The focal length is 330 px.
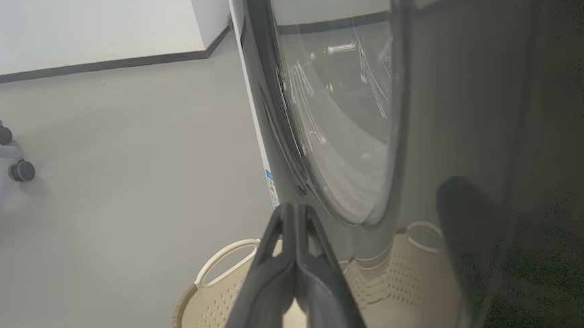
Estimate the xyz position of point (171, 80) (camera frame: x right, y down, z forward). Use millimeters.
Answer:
(-548, -378, 1473)

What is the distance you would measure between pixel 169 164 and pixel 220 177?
17.7cm

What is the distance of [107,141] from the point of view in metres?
1.076

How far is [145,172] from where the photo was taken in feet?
2.995

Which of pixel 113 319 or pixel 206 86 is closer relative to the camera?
pixel 113 319

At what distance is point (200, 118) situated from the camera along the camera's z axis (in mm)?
1140

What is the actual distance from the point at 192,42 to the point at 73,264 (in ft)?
4.112

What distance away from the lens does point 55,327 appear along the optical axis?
0.542 metres

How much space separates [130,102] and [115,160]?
424 millimetres

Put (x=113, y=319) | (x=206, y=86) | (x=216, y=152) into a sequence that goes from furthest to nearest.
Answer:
(x=206, y=86) → (x=216, y=152) → (x=113, y=319)

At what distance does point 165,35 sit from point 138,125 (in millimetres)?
647

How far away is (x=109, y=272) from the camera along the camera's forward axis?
2.084 feet

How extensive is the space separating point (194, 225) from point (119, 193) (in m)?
0.267

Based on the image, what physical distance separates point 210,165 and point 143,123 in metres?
0.407

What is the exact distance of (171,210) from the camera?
2.526ft

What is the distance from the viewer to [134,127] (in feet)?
3.730

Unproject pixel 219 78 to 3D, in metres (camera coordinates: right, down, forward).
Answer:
(-0.317, -0.373, 1.430)

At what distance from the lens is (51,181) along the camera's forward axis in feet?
2.994

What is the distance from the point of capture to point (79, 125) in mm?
1189

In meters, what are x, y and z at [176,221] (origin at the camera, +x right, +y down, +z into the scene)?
(-0.261, 0.129, 0.741)

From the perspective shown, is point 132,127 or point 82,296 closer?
point 82,296

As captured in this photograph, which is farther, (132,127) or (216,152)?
(132,127)

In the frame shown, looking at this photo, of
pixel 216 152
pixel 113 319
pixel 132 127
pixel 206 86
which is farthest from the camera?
pixel 206 86
